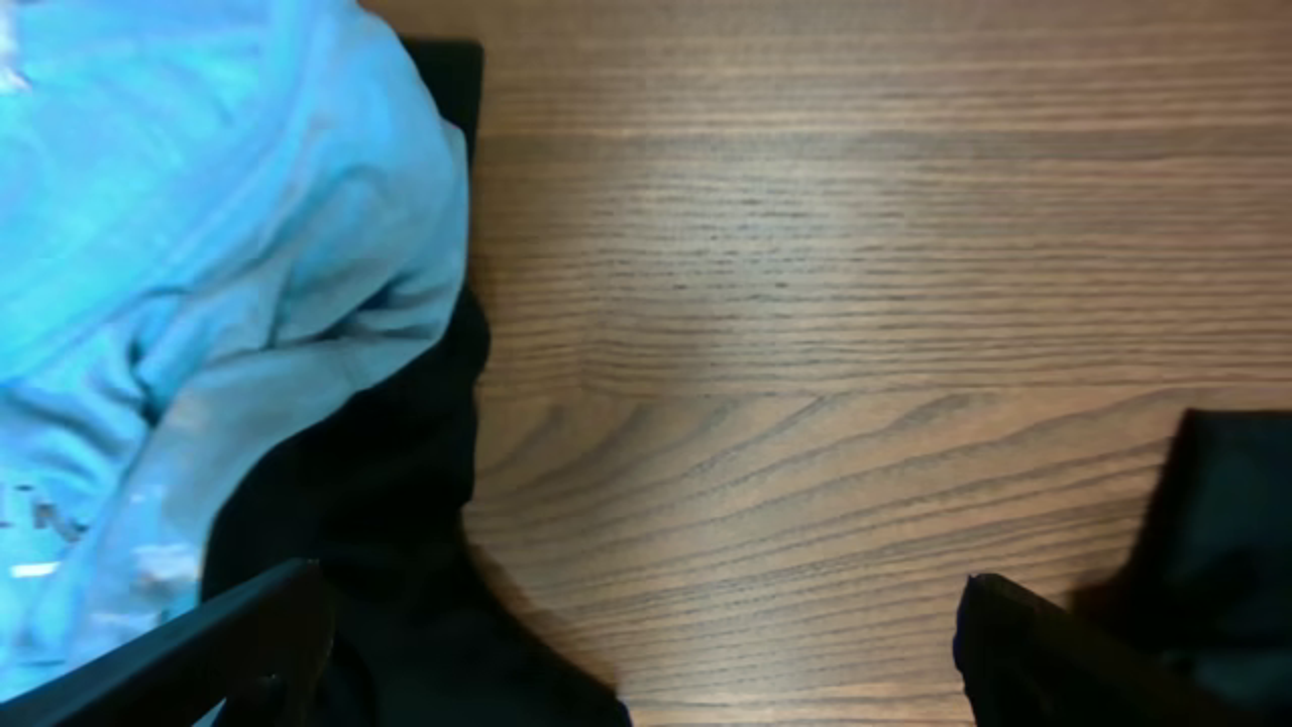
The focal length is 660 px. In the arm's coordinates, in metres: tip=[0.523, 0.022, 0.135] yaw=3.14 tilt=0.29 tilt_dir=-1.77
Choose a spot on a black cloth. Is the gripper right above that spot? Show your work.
Black cloth: at (1177, 647)
Going straight down, the gripper lands at: (623, 393)
Gap right in the picture ≈ 0.195 m
Gap up in the picture ≈ -0.087 m
Picture right, in the arm's axes = (cos(yaw), sin(yaw)) = (cos(3.14), sin(3.14)) = (-1.000, 0.002)
Picture up, in the arm's axes = (-sin(yaw), cos(yaw)) = (-0.002, -1.000)
Move = gap right * picture right + gap up * picture up = 0.195 * (-1.000, 0.002) + (-0.087) * (-0.002, -1.000) = (-0.195, 0.087) m
Target = tip + move = (0.523, 0.022) + (-0.195, 0.087) = (0.328, 0.109) m
Length of the move = sqrt((-0.195)^2 + 0.087^2) = 0.214 m
Lined up (within 0.02 m)? 0.214 >= 0.02, so no
